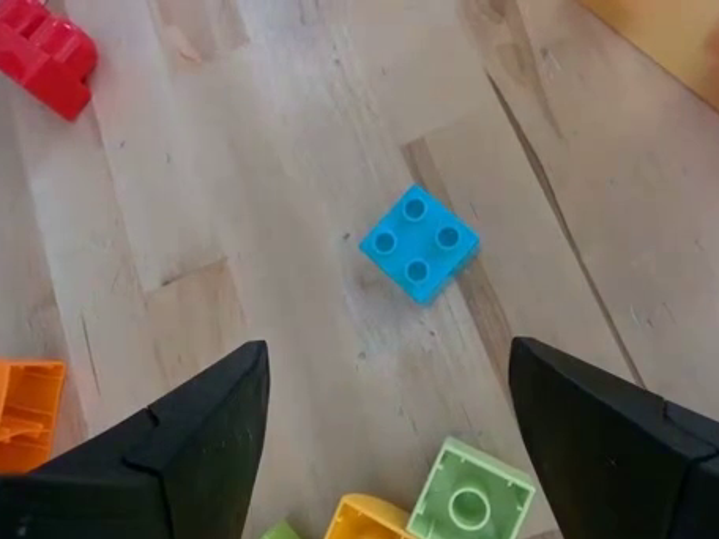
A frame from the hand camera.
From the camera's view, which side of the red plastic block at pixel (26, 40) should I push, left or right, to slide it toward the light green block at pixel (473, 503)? Left
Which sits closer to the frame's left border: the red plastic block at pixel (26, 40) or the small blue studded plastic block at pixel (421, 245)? The red plastic block
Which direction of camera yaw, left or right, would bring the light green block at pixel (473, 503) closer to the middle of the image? Right
